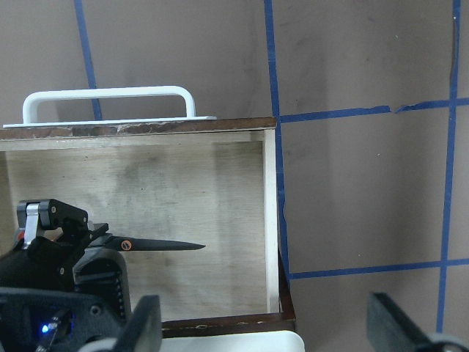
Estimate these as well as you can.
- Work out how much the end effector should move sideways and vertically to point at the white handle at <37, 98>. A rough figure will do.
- Approximately 21 centimeters to the left and 12 centimeters up.
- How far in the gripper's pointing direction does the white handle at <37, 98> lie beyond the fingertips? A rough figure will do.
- 18 centimeters from the fingertips.
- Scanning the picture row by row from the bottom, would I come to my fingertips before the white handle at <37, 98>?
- Yes.
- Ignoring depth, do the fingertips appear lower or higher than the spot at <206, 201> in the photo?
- The fingertips are lower in the photo.
